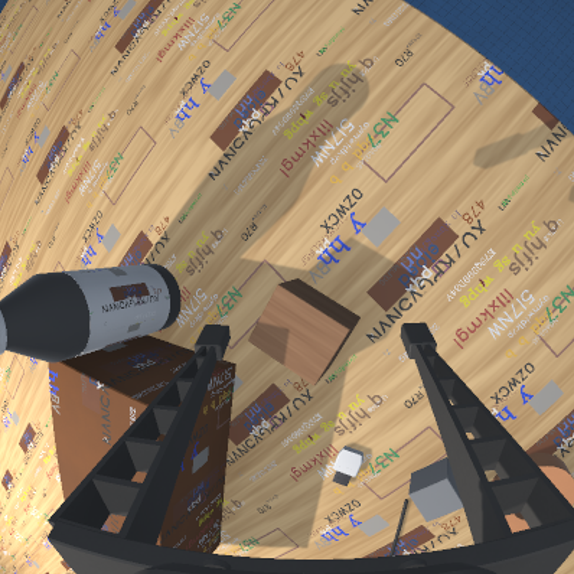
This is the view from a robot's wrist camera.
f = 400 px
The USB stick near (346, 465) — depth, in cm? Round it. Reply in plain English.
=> Looks like 27 cm.
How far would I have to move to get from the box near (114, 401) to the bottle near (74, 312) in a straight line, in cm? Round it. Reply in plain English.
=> They're about 6 cm apart.
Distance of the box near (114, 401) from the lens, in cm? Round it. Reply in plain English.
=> Roughly 22 cm.
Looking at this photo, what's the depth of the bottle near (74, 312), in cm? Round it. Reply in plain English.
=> 21 cm or so.
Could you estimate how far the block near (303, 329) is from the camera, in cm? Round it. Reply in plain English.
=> I'd estimate 23 cm.
